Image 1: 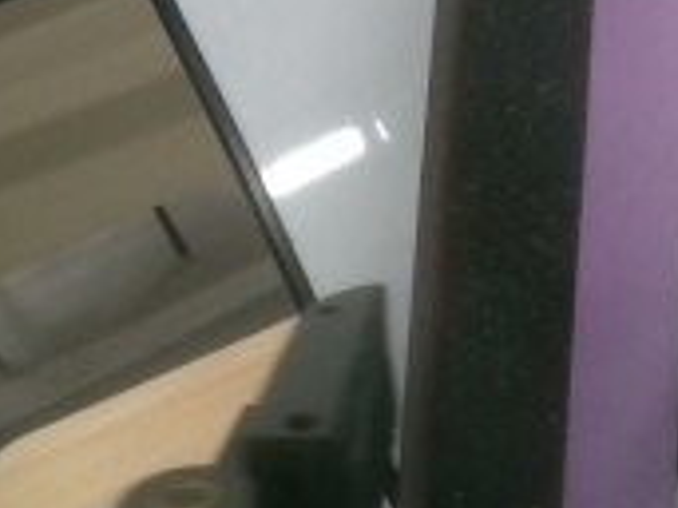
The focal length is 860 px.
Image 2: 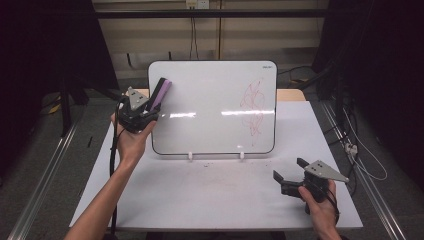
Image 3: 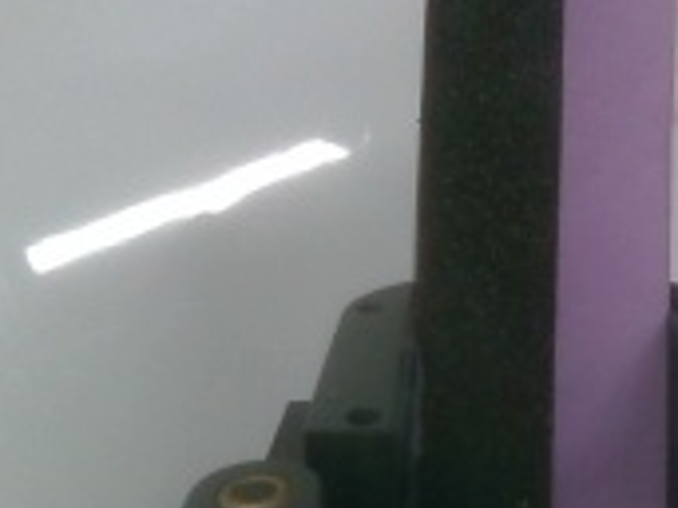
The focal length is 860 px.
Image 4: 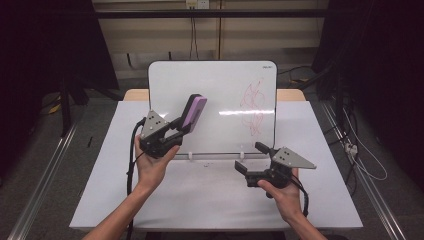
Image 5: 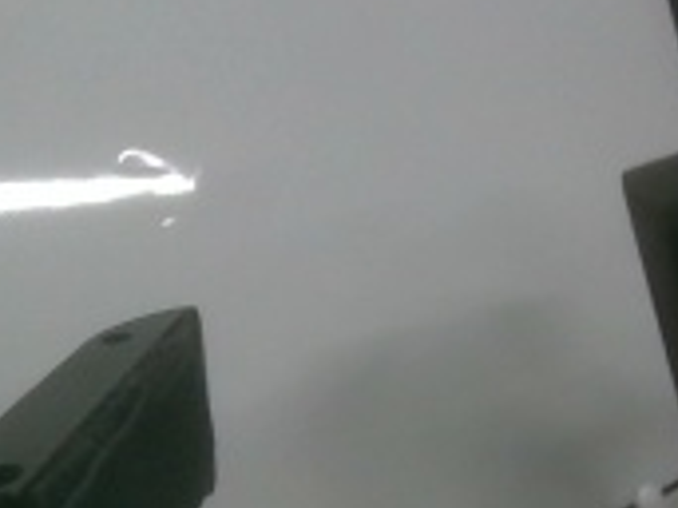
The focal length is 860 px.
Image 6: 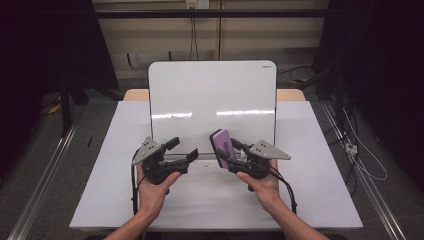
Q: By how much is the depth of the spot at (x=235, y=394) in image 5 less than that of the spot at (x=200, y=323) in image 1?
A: 152.2 cm.
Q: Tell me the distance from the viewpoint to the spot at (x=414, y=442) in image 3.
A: 7.8 cm.
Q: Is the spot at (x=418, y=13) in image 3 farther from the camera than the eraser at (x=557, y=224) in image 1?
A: Yep.
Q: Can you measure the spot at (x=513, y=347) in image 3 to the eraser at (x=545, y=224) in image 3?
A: 1.3 cm.
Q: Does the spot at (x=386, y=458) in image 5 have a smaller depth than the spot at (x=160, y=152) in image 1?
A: Yep.
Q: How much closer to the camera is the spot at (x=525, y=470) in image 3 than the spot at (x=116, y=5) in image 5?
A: 12.4 cm.
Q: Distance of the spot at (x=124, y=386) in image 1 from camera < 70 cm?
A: Nope.
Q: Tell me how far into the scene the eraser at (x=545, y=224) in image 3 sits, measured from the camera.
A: 8.6 cm.
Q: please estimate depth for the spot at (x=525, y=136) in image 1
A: 9.0 cm.
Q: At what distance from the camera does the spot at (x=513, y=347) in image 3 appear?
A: 8.5 cm.
